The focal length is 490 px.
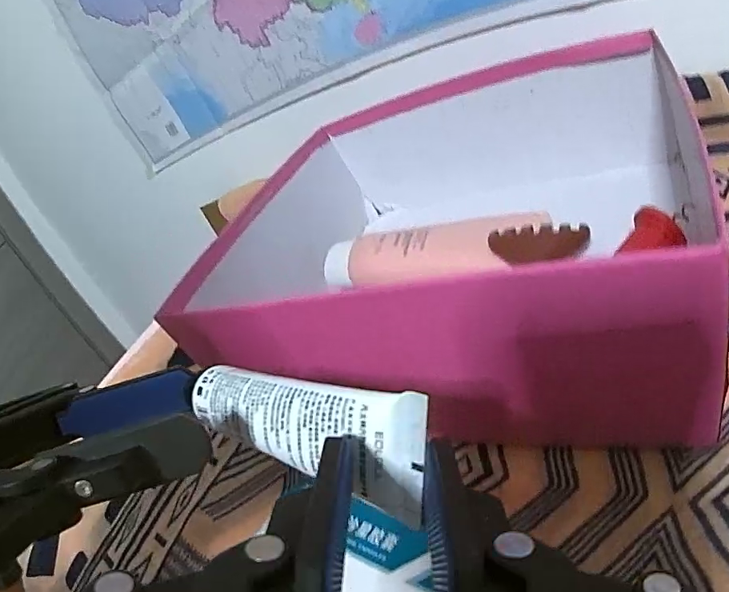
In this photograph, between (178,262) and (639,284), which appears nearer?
(639,284)

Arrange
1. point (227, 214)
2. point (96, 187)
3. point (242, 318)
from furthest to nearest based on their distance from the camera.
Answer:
1. point (96, 187)
2. point (227, 214)
3. point (242, 318)

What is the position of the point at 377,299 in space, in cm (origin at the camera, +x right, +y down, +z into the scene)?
(0.5, 0.1, 18.1)

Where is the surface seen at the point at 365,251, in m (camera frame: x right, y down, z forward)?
(0.000, -0.033, 0.366)

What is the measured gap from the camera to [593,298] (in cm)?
13.9

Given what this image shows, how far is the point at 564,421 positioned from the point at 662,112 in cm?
24.5

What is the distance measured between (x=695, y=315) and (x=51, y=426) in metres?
0.237

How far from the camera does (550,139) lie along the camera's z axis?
346 millimetres

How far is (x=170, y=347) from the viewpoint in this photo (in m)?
0.501

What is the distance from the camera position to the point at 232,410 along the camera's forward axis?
157 mm

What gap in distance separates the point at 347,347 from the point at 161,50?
1.890 ft

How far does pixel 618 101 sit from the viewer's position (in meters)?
0.299

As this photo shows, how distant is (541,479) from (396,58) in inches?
15.53

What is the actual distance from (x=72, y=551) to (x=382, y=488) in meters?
0.344

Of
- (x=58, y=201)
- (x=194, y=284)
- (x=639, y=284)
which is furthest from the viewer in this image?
(x=58, y=201)

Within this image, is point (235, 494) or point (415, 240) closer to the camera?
point (235, 494)

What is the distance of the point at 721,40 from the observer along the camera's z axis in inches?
10.45

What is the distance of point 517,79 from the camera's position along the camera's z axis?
0.324m

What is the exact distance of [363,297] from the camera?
0.183 meters

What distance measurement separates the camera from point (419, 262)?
338 millimetres

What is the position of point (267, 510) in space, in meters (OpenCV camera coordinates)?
(-0.057, 0.122, 0.261)

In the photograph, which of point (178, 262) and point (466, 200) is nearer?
point (466, 200)

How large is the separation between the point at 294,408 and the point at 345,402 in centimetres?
1.8
